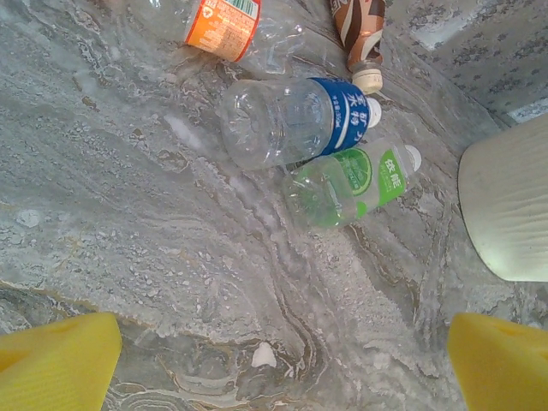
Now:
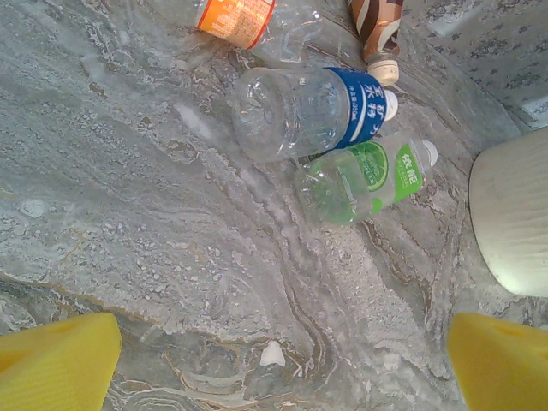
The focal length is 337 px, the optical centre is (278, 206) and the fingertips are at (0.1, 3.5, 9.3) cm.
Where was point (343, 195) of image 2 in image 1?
[328, 200]
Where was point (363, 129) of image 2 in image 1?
[347, 136]
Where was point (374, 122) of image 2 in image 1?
[358, 129]
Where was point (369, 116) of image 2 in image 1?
[352, 124]
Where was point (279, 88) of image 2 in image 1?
[264, 99]
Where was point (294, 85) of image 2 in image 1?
[278, 96]
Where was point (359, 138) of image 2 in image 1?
[343, 144]
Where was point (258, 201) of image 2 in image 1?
[247, 207]
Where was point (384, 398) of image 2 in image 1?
[374, 397]
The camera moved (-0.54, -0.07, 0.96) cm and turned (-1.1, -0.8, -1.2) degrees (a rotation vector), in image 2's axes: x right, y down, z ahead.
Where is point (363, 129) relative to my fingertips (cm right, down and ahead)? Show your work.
Same point in image 1: (347, 136)
Lens distortion: small
With the camera's turn undone = (347, 136) rotated by (1.1, 0.8, 1.2) degrees = (354, 131)
Disparity in x = 354 - 363 = -9 px, too small to triangulate
Estimated depth ≈ 27.2 cm
Right of the camera = (x - centre x) · depth / focal length = (363 - 278) · 27.2 / 337 = 6.9 cm
Down from the camera = (y - centre y) · depth / focal length = (129 - 206) · 27.2 / 337 = -6.2 cm
Offset = (right, down, depth) - fingertips = (6.9, -6.2, 27.2) - (0.1, 3.5, 9.3) = (6.8, -9.7, 17.9) cm
Is that point where the fingertips would close? no
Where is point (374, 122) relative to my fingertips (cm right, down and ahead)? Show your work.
Same point in image 1: (358, 129)
Lens distortion: small
With the camera's turn undone = (358, 129) rotated by (1.1, 0.8, 1.2) degrees = (365, 124)
Disparity in x = 365 - 374 = -9 px, too small to triangulate
Estimated depth ≈ 27.7 cm
Right of the camera = (x - centre x) · depth / focal length = (374 - 278) · 27.7 / 337 = 7.9 cm
Down from the camera = (y - centre y) · depth / focal length = (122 - 206) · 27.7 / 337 = -6.9 cm
Offset = (right, down, depth) - fingertips = (7.9, -6.9, 27.7) - (0.1, 3.5, 9.3) = (7.8, -10.4, 18.4) cm
Is that point where the fingertips would close? no
